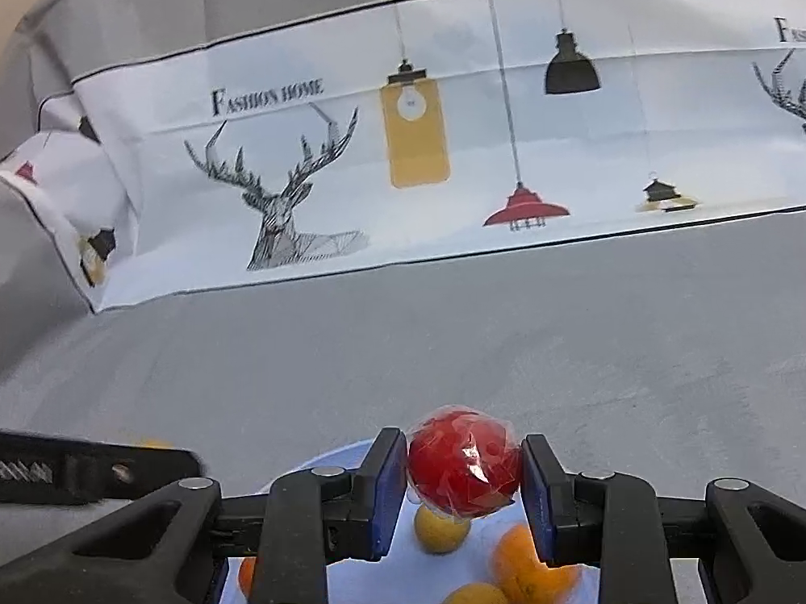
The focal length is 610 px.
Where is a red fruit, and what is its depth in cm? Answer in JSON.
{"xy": [463, 456], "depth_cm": 13.5}
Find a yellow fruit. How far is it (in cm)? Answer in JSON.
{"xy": [436, 533], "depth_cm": 26.4}
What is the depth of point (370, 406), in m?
0.374
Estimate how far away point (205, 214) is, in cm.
61.6
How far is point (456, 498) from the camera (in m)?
0.134
